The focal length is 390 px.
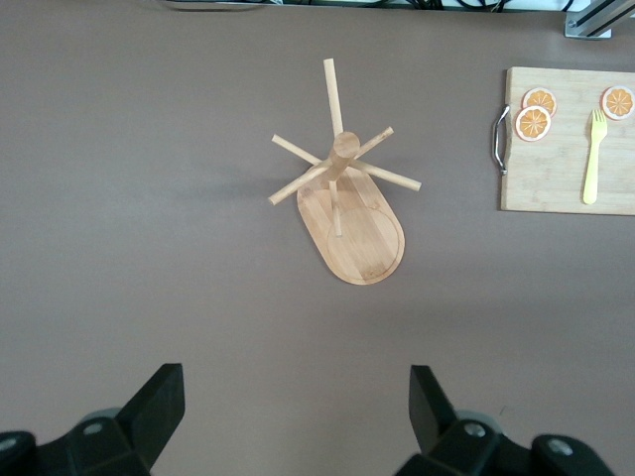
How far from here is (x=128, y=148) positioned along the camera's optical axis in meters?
0.619

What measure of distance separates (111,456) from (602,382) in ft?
2.724

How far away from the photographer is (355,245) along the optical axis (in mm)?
636

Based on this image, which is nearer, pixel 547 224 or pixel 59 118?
pixel 59 118

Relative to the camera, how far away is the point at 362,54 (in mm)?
635

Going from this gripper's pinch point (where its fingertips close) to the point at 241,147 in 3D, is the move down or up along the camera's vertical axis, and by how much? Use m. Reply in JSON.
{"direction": "up", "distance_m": 0.218}

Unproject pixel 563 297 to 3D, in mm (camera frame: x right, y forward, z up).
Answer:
(425, 669, -96)

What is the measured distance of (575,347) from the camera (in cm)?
67.4

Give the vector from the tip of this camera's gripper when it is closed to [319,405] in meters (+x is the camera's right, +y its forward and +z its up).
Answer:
(0.009, 0.488, -0.215)

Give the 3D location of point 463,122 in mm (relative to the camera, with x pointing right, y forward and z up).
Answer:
(243, 648, 203)

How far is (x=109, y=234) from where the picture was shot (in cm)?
62.2

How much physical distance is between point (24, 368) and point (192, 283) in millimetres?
306

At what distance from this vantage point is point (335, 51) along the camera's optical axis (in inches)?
24.92

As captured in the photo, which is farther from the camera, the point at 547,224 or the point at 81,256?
the point at 547,224

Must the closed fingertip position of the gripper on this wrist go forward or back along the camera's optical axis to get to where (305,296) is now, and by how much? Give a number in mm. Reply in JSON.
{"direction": "forward", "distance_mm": 479}

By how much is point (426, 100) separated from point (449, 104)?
4.1 cm

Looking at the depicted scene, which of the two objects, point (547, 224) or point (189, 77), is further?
point (547, 224)

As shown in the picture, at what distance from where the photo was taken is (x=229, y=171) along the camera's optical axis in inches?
24.78

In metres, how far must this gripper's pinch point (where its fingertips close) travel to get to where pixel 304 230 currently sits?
0.483

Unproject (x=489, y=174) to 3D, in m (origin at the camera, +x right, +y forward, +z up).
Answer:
(0.289, 0.654, 0.117)

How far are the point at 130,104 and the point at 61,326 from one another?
0.379m

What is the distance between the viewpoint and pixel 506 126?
0.644 m

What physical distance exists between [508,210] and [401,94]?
27.0 centimetres

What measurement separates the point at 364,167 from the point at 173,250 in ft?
1.208

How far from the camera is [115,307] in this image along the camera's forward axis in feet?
2.055
